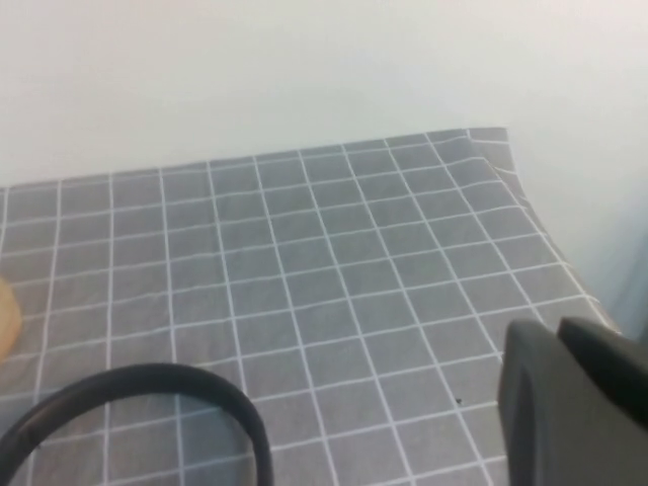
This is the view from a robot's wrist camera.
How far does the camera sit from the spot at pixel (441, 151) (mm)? 712mm
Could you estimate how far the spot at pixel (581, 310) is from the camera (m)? 0.542m
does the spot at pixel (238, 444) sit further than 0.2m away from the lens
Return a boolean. true
